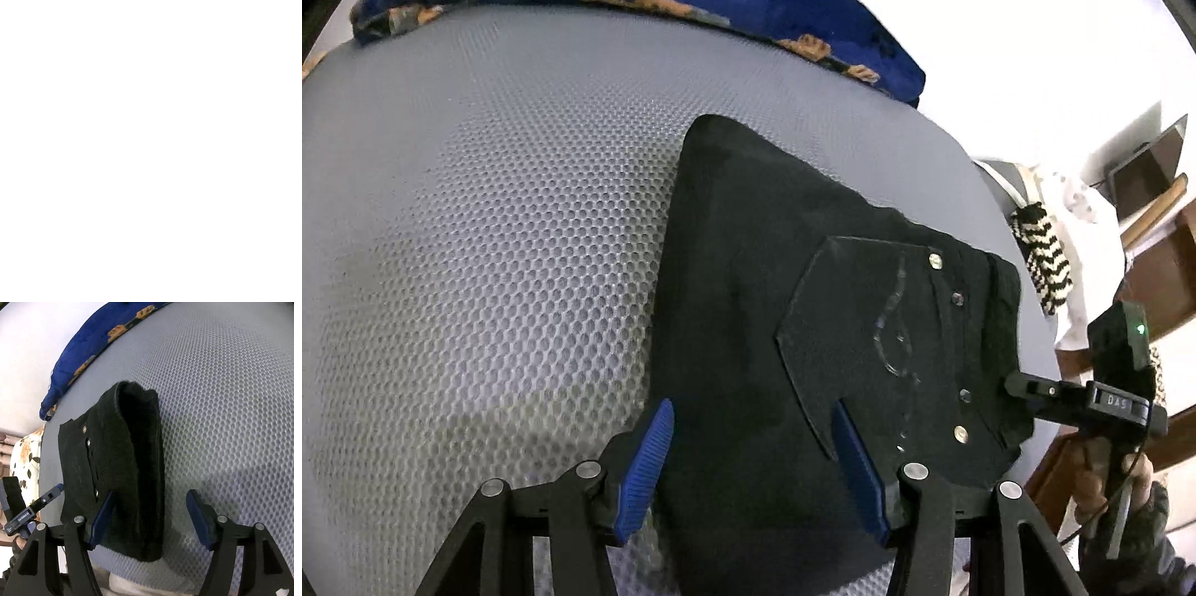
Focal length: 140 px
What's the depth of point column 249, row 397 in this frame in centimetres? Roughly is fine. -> 10
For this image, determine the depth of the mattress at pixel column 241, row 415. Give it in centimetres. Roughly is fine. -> 10
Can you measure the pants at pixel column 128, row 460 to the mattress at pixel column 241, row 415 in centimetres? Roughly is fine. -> 11
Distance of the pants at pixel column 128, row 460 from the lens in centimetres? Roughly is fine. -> 12
